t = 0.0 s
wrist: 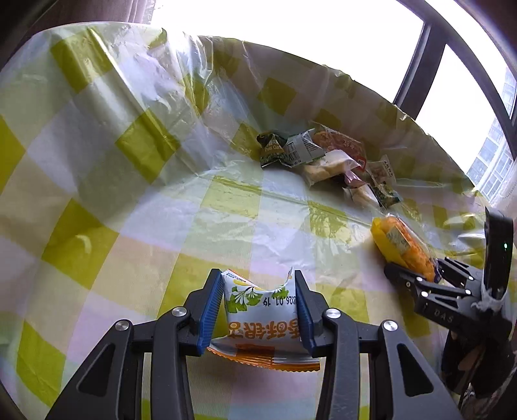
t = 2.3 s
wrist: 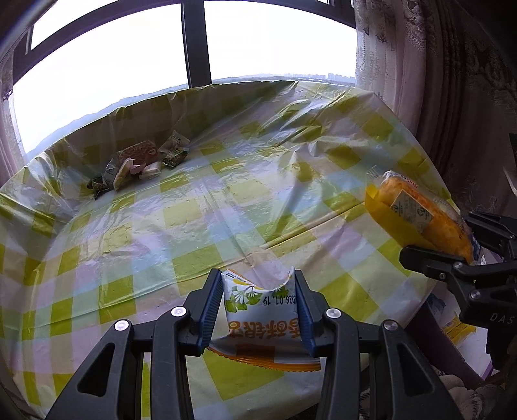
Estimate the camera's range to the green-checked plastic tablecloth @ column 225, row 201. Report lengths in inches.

11.9 inches.

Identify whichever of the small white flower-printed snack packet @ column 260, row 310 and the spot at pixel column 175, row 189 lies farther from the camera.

The spot at pixel column 175, row 189.

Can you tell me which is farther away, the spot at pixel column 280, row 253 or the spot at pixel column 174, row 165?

The spot at pixel column 174, row 165.

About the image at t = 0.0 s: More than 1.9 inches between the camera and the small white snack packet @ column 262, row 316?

Yes.

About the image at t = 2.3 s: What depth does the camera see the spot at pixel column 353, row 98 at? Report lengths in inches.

13.7 inches.

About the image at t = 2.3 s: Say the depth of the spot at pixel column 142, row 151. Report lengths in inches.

16.3 inches.

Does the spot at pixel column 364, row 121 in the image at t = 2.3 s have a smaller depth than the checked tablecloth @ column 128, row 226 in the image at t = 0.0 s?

No.

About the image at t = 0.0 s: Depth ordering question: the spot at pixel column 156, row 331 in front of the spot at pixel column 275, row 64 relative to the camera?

Yes.

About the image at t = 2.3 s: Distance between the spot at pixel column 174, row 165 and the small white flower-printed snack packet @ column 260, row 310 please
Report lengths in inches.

16.3 inches.

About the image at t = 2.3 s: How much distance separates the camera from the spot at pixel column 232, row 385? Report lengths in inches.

4.8 inches.

